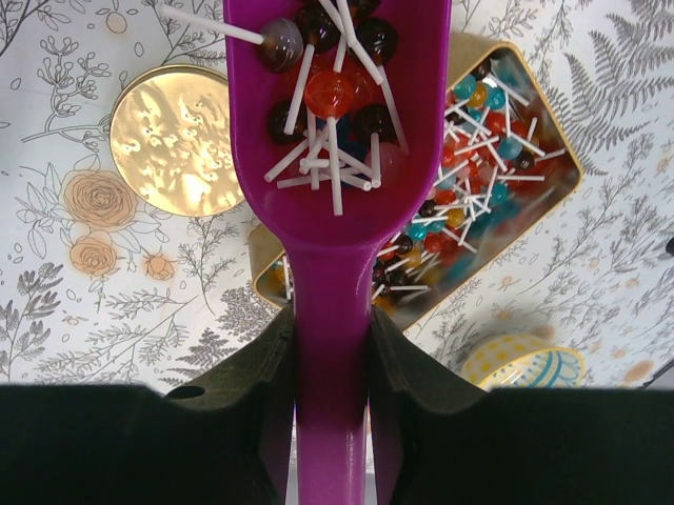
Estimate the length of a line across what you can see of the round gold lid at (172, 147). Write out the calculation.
Physical size ≈ 8.1 cm
Edges: (162, 66), (182, 215)
Size in pixels = √((182 - 162)² + (215 - 66)²) = 150 px
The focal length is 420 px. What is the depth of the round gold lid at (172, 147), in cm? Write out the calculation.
Depth = focal length × physical size / size in pixels = 420 × 8.1 / 150 = 22.7 cm
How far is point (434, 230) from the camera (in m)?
0.29
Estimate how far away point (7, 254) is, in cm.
24.6
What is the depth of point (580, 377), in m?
0.38
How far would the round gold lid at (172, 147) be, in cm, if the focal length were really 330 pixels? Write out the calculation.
Depth = focal length × physical size / size in pixels = 330 × 8.1 / 150 = 17.8 cm
